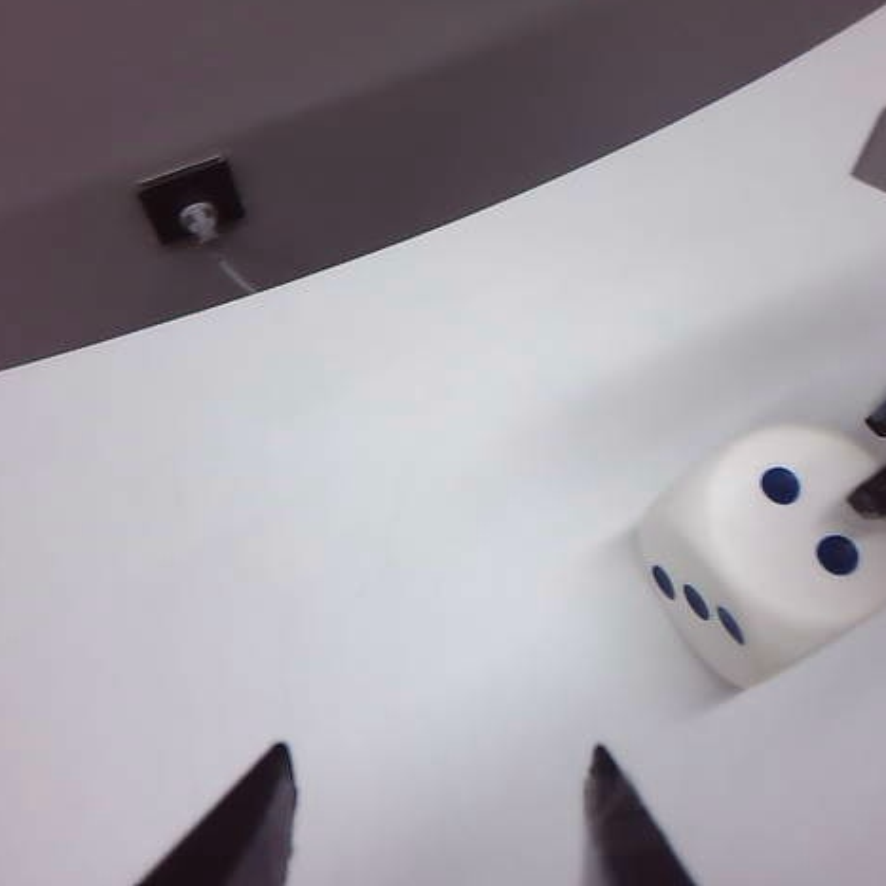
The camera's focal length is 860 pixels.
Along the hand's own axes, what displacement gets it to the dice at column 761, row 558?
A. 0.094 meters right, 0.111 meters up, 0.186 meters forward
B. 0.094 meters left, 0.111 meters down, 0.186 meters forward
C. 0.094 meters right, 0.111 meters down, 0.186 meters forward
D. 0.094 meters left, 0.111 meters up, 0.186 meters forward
C. 0.094 meters right, 0.111 meters down, 0.186 meters forward

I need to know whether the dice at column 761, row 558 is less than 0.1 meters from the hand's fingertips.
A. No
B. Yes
A. No

